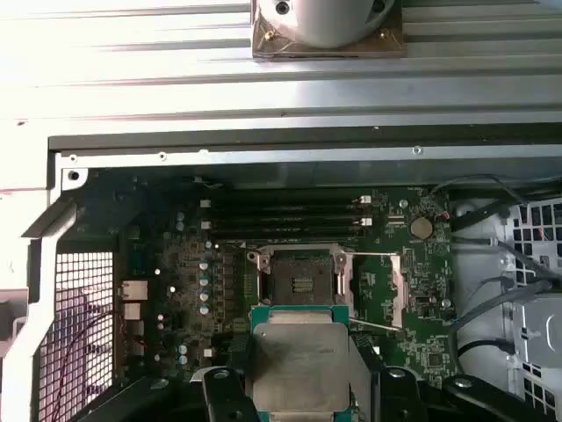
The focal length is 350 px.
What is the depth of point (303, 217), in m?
0.332
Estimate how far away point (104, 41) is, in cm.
37.9
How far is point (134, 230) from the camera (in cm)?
31.1
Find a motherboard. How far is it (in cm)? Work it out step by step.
Location: (226, 252)
Endpoints: (148, 287), (451, 287)
Span in pixels = 451 − 148 = 303 px
Real span ≈ 28.1 cm
Distance = focal length × real span / span in pixels = 350 × 28.1 / 303 = 32.5 cm
